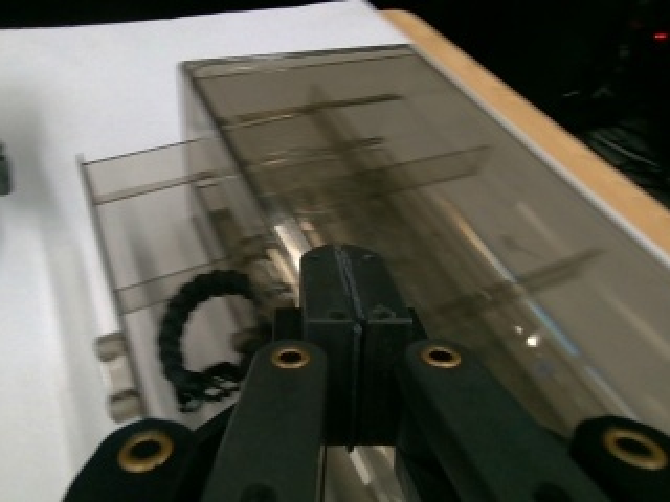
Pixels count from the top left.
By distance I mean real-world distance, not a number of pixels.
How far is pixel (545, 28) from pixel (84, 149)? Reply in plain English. The vector from pixel (545, 28) to pixel (84, 149) has a length of 149.6 centimeters.
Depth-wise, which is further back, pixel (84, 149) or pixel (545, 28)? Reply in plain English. Between pixel (84, 149) and pixel (545, 28), the more distant from the lens is pixel (545, 28).
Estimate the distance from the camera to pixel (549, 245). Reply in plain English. Pixel (549, 245) sits 21.6 centimeters from the camera.
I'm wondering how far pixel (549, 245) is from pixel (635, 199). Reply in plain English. Measured in 3D, the distance from pixel (635, 199) to pixel (549, 245) is 25.3 centimeters.
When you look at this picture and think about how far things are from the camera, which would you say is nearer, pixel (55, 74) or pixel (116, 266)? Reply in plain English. Of pixel (55, 74) and pixel (116, 266), the lower depth value goes to pixel (116, 266).
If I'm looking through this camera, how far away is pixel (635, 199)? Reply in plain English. By my estimate, pixel (635, 199) is 40.8 centimeters from the camera.
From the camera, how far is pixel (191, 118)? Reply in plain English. The camera is separated from pixel (191, 118) by 21.7 centimeters.
